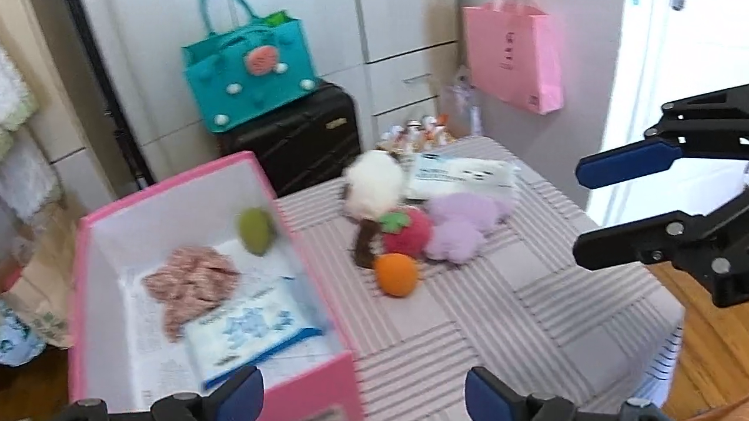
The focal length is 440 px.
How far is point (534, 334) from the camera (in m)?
0.385
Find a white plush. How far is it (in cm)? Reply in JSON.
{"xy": [375, 186], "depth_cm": 47.2}
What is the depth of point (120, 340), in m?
0.403
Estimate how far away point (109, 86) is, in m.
0.928
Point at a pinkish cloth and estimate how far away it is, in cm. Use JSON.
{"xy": [196, 277], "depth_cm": 41.8}
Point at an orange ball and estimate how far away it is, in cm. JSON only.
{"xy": [396, 274], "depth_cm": 41.6}
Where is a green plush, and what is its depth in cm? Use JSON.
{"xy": [256, 230], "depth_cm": 48.1}
